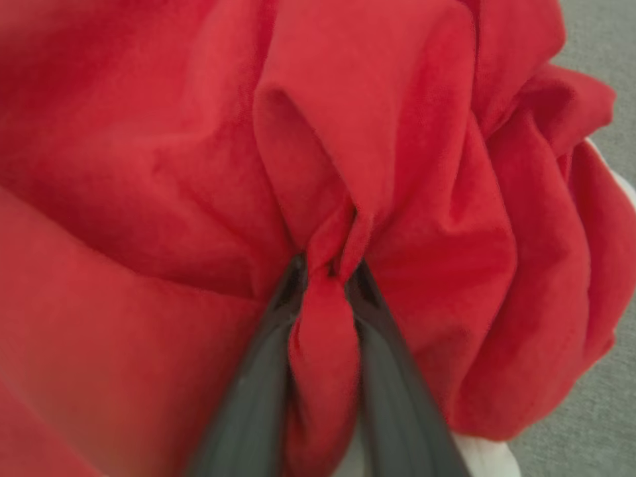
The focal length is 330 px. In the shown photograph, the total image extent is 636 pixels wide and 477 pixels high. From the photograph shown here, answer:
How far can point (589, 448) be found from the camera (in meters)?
0.101

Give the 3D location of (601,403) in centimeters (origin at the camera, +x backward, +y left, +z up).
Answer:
(-10.4, -9.4, -5.5)

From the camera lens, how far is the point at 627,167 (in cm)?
13.3

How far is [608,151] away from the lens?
0.135 m

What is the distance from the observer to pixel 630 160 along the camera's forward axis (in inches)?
5.29

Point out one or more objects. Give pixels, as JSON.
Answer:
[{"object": "garment", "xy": [461, 198]}]

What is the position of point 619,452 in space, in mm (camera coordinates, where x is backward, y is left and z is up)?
(-101, -98, -70)

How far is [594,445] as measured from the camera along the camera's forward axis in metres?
0.101

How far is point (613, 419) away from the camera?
10.3 cm

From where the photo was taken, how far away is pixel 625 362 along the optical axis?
4.26 inches

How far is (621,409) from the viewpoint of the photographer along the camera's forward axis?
10.4cm
